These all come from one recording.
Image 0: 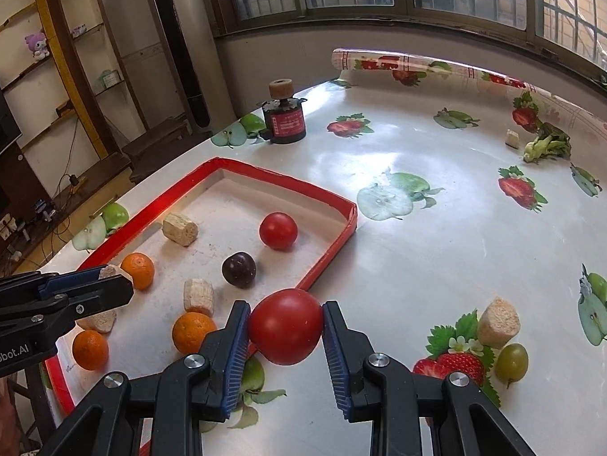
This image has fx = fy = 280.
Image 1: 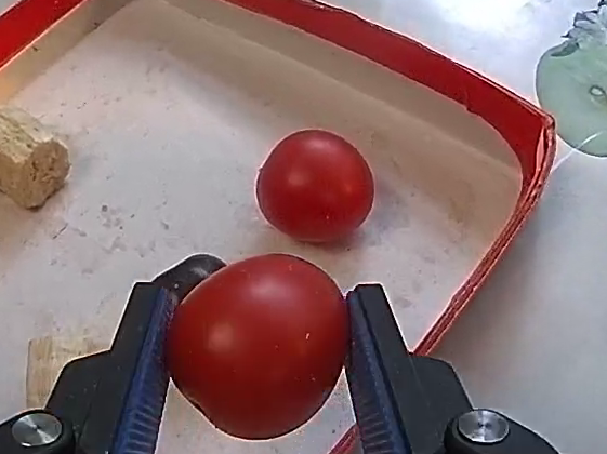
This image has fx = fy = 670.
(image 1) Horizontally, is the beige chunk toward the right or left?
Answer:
left
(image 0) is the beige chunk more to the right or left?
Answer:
right
